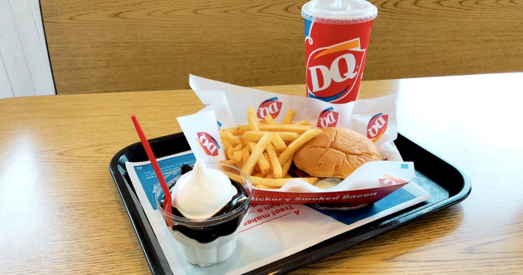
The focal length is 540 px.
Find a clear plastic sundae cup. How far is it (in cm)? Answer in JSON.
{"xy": [212, 228], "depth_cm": 52.6}
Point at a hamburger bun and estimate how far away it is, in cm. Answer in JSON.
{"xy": [335, 153], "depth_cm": 65.6}
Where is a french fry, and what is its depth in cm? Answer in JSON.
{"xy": [280, 181], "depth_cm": 62.1}
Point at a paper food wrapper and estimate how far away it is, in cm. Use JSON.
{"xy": [319, 117], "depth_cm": 76.2}
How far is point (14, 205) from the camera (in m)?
0.642
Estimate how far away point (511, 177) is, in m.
0.699
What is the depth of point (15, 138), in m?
0.794
